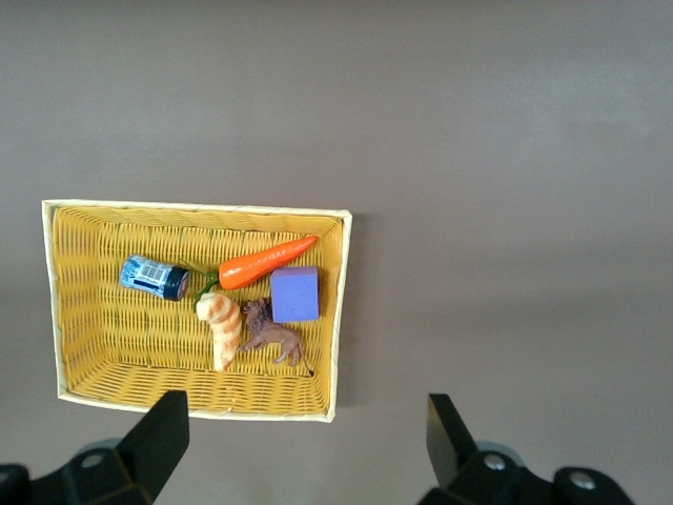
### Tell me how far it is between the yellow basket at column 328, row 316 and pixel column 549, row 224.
about 0.338 m

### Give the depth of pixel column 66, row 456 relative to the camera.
about 0.642 m

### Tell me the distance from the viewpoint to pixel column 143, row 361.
about 0.612 m

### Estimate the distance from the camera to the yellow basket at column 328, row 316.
about 0.557 m

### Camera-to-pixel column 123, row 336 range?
about 0.604 m

